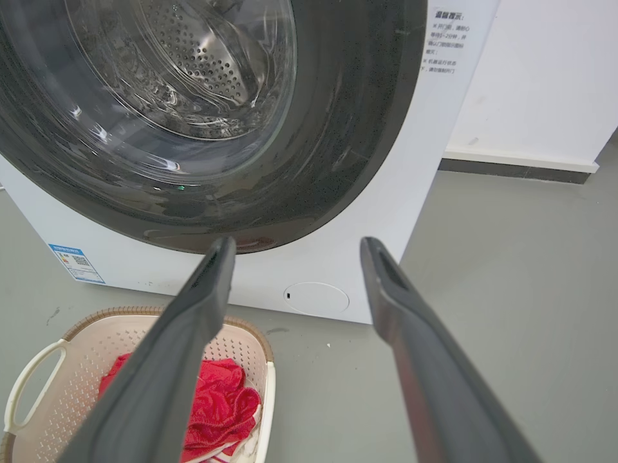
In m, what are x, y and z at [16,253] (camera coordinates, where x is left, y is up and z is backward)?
(0.713, -0.055, -0.722)

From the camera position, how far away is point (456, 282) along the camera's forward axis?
2.322 feet

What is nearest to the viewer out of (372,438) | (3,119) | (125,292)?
(3,119)

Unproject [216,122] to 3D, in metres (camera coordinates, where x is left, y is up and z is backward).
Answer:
(0.113, 0.134, -0.383)

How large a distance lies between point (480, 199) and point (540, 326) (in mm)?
400

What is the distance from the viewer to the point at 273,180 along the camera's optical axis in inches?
13.94

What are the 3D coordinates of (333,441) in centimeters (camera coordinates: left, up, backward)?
(-3.6, -31.9, -48.4)

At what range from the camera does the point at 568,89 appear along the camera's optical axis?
0.80 meters

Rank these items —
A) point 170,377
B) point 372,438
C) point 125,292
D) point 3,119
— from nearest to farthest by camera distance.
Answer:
1. point 170,377
2. point 3,119
3. point 372,438
4. point 125,292

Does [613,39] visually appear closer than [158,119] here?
No

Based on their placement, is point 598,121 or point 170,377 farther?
point 598,121

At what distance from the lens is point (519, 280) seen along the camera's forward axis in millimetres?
716

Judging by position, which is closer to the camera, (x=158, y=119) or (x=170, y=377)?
(x=170, y=377)

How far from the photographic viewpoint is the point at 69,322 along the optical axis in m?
0.60

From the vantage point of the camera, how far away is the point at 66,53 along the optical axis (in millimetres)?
330

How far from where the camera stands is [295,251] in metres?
0.47

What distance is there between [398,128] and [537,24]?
0.72 metres

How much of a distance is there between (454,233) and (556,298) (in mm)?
246

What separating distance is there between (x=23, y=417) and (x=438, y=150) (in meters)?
0.71

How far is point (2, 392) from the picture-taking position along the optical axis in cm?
50.0

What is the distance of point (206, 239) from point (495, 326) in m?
0.57

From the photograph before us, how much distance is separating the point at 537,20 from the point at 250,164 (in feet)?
2.53

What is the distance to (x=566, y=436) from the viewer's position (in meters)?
0.50
